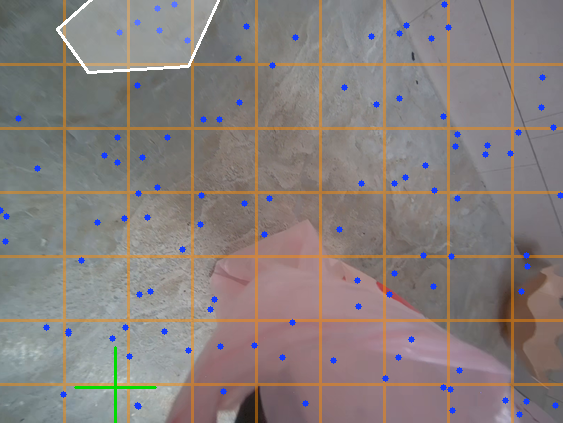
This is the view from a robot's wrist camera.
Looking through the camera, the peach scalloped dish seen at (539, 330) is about 51 centimeters away.
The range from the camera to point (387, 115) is 36 centimeters.
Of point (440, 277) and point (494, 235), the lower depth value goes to point (440, 277).
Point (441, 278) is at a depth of 43 centimeters.
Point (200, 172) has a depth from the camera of 22 centimeters.
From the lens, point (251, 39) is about 24 centimeters away.
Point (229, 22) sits 23 centimeters from the camera.
